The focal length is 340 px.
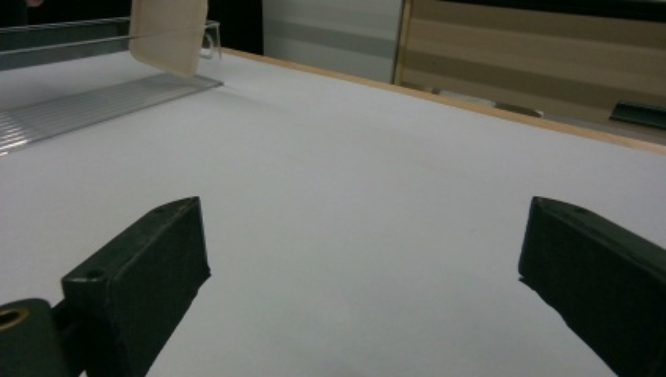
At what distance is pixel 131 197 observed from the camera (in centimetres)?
24.0

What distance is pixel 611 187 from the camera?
0.891 feet

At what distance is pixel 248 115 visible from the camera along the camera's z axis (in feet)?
1.21

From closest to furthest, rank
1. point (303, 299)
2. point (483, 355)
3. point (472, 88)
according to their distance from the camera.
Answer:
point (483, 355), point (303, 299), point (472, 88)

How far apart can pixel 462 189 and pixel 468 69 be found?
4.197 ft

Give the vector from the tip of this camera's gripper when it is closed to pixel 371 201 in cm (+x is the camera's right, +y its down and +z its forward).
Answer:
(1.9, 0.3, 13.4)

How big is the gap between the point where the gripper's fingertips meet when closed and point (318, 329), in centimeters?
7.9

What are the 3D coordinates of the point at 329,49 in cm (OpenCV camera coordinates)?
(-1.6, -65.7, 161.6)

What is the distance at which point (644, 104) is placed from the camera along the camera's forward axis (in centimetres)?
112.1

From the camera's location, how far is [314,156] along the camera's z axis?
29.8 cm

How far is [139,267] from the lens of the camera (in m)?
0.06

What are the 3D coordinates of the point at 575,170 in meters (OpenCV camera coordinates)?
(0.210, -0.015, 0.293)

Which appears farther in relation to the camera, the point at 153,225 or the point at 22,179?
the point at 22,179

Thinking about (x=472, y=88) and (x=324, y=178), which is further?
(x=472, y=88)

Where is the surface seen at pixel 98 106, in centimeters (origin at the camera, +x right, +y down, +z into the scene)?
(-25.2, -8.9, 36.5)

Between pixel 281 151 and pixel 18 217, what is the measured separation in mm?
186

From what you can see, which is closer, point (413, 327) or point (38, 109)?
point (413, 327)

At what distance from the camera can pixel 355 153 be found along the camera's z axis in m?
0.31

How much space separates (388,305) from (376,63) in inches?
58.77

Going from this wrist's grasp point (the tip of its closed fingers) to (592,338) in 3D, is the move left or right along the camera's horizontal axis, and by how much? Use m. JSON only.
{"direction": "right", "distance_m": 0.048}

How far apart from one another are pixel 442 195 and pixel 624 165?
0.19 metres

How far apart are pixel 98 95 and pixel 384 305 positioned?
0.40 m

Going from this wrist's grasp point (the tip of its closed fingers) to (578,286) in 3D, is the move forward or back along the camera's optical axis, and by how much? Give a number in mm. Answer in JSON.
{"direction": "back", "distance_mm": 37}

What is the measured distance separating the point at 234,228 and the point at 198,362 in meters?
0.09

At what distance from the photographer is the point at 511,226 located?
22.8cm

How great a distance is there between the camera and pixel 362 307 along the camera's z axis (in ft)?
0.56

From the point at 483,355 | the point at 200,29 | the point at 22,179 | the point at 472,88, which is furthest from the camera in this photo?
the point at 472,88
